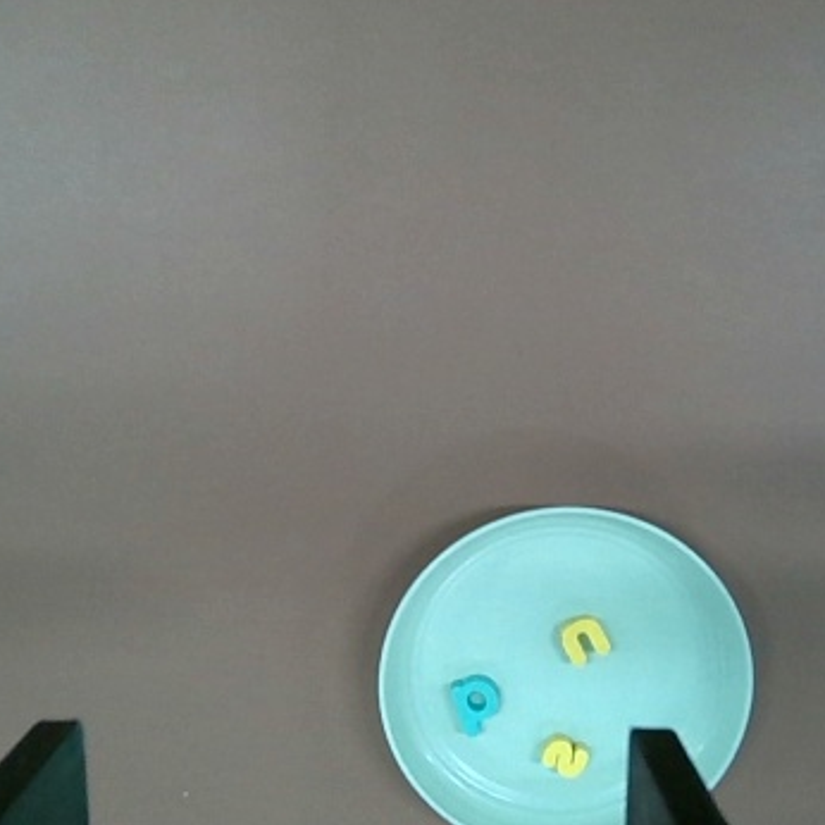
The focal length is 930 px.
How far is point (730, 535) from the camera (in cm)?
49.8
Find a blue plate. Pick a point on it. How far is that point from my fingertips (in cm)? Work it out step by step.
Where the fingertips would meet: at (364, 747), depth ≈ 16.4 cm
Blue plate: at (485, 611), depth ≈ 50.1 cm
Ahead = object depth − fingertip depth = 50.1 − 16.4 = 33.7 cm
Right of the fingertips ≈ 4.3 cm
Down from the fingertips ≈ 4.9 cm
Total distance = √(ahead² + right² + down²) = √(33.7² + 4.3² + 4.9²) = 34.3 cm
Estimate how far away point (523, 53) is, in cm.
46.3
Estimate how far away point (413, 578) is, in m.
0.506
